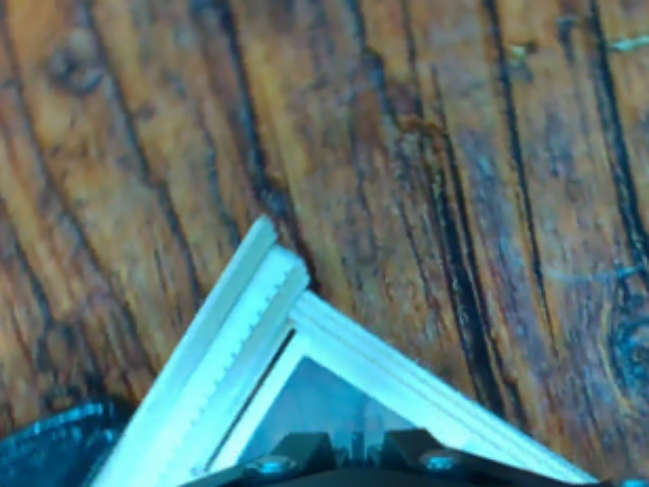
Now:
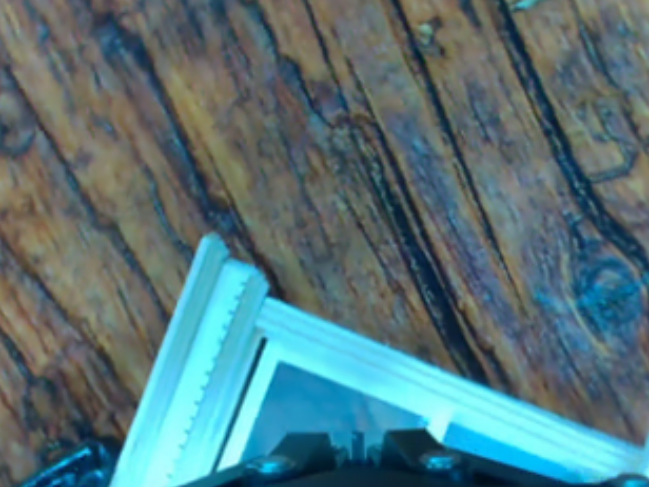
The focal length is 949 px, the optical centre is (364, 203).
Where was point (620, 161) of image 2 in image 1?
out of view
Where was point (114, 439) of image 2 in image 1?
[124, 399]
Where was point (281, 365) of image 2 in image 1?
[305, 360]
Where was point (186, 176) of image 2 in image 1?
[246, 150]
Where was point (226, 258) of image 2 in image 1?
[273, 244]
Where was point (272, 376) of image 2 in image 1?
[294, 368]
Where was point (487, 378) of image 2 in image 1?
[505, 411]
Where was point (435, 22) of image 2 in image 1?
[529, 46]
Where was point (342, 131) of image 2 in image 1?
[412, 137]
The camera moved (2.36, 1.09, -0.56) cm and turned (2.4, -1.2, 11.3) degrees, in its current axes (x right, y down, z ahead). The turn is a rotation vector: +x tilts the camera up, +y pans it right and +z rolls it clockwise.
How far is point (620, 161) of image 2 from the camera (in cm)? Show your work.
Match in image 1: out of view, so can't triangulate
Depth by eye ≈ 28.4 cm
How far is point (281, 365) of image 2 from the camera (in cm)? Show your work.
Match in image 1: (305, 360)
Lens distortion: small
Corrected for the turn = (305, 360) rotated by (-2.4, 1.2, -11.3) degrees = (360, 407)
Shift in x = 360 - 281 = 79 px
Pixels from centre = 360 - 364 = -4 px
Depth = (focal length * move right - pixels from centre * move ahead) / shift = (949 * 2.36 - (-4) * (-0.56)) / 79 = (2239.64 - 2.24) / 79 = 2237.4 / 79 = 28.3 cm
